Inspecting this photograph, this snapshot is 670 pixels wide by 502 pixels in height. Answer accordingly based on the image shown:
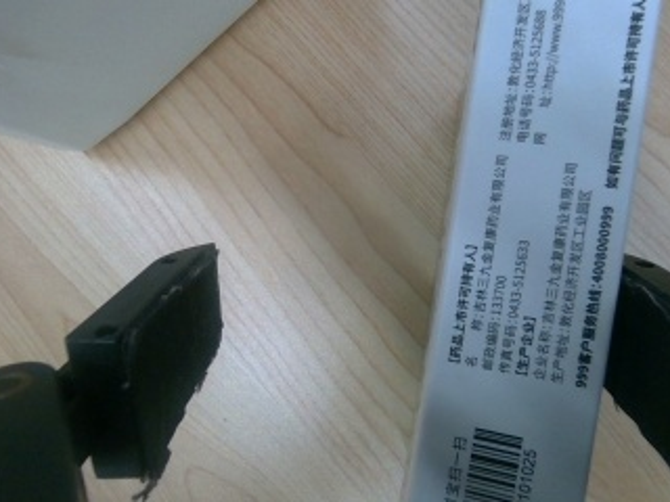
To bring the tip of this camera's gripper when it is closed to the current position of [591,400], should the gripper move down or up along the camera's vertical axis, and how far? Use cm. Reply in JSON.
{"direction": "down", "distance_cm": 2.1}

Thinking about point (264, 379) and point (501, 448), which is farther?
point (264, 379)

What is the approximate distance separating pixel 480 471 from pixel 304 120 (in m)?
0.135

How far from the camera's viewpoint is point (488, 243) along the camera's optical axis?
86mm

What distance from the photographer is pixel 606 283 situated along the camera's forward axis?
8.2cm

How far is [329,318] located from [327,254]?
0.025 meters

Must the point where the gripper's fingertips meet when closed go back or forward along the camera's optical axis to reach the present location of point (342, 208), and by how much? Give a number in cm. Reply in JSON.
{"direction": "forward", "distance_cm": 6.3}

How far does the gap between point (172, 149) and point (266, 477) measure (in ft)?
0.439

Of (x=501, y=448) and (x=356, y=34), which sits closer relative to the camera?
(x=501, y=448)

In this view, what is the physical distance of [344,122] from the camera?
0.573ft

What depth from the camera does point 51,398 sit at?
6.2 centimetres

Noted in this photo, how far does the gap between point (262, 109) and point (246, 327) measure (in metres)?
0.085

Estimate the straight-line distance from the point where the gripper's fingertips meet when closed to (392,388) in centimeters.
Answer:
7.8

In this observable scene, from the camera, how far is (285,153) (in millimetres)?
177

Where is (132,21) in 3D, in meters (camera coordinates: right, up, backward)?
(-0.060, 0.068, -0.137)

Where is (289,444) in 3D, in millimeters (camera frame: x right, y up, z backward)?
(-17, -75, -177)

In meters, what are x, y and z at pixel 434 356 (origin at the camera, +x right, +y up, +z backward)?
(0.020, -0.021, -0.088)

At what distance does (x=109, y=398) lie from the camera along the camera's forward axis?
0.066 m

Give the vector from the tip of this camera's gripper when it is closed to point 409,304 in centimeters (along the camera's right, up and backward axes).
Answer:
(1.6, -1.4, -6.1)

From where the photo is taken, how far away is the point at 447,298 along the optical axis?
3.46 inches

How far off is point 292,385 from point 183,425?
0.046 m

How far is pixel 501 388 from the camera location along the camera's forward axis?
0.085 metres

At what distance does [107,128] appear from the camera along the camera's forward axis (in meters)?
0.173

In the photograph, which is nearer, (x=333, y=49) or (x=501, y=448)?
(x=501, y=448)

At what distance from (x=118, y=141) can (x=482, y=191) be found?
5.99 inches
